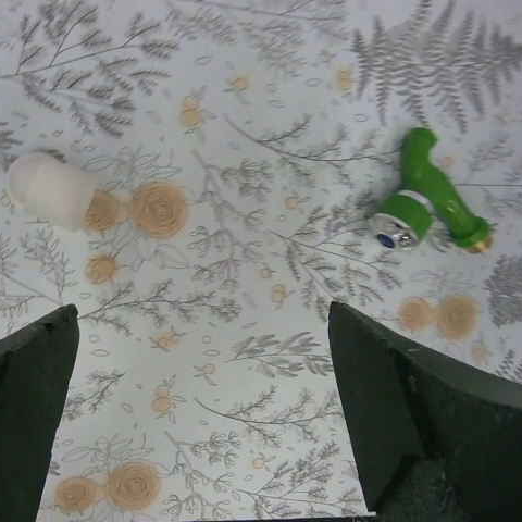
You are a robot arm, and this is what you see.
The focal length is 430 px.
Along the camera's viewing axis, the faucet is 29 cm out.
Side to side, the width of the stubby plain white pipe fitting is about 3 cm.
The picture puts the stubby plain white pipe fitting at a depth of 22 cm.
